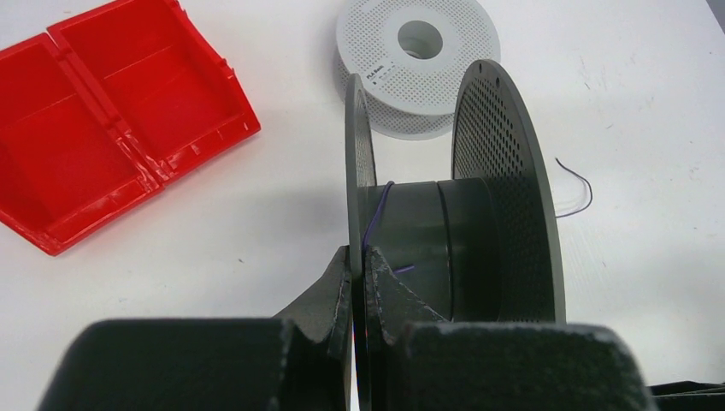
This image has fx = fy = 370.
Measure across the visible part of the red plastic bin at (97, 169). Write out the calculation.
True size: about 17.8 cm
Edges: (49, 37), (148, 197)
Size in pixels = sqrt((148 - 49)^2 + (197 - 37)^2) = 188 px
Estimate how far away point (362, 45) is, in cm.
41.7
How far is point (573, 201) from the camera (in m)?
0.477
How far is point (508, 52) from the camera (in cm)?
52.7
